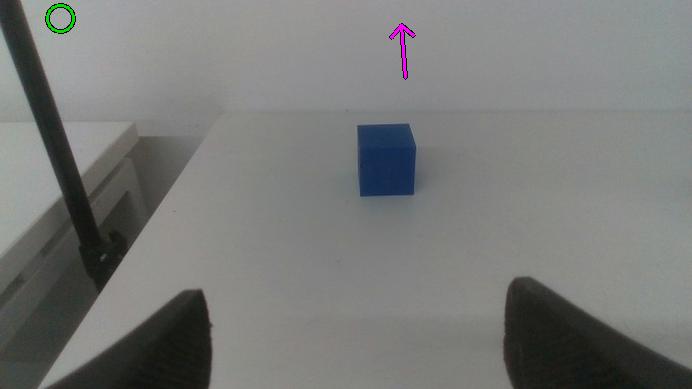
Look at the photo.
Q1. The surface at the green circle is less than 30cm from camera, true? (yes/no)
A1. No.

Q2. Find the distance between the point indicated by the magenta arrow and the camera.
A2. About 57.5cm.

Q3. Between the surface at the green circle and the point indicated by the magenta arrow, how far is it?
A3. About 41.6cm.

